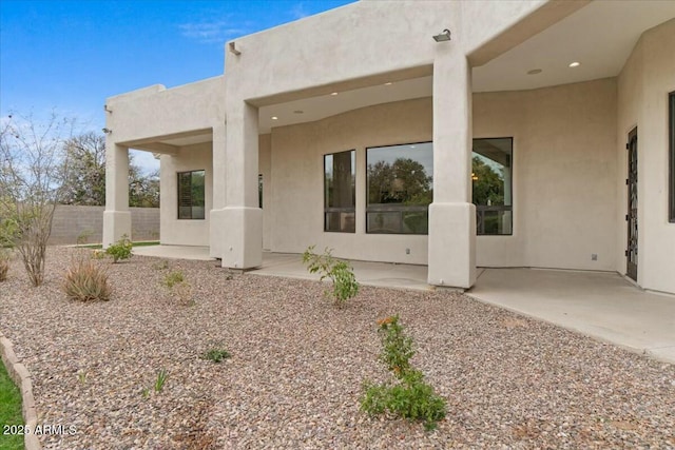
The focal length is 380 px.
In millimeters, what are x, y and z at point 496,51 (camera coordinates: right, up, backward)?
(2366, 2593, -5691)

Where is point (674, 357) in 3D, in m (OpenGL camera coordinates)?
(2.82, -1.11, -3.20)

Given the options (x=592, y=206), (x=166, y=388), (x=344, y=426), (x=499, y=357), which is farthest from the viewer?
(x=592, y=206)

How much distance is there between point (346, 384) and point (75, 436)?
69.4 inches

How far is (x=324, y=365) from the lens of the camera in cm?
330

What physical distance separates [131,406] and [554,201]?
8.34 metres

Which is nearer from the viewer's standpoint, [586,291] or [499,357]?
[499,357]

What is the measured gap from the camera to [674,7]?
5.09 metres

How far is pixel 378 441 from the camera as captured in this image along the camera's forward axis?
2.21m

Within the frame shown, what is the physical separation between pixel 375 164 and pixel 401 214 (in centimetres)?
145

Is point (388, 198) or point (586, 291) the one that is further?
point (388, 198)

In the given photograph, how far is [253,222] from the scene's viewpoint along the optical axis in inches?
330

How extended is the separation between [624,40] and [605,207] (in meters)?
3.17

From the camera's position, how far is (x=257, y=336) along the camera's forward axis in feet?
13.3

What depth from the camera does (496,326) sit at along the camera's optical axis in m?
4.40

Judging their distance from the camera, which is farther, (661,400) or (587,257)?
(587,257)

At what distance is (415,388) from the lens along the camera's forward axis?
7.86ft

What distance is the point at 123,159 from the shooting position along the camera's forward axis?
1229 cm

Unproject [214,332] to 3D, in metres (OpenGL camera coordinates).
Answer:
(-1.34, -1.17, -4.17)

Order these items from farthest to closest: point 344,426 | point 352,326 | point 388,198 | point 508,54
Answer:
1. point 388,198
2. point 508,54
3. point 352,326
4. point 344,426

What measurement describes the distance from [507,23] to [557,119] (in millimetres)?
3921

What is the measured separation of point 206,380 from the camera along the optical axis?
3.03m

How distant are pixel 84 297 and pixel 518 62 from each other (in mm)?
8049
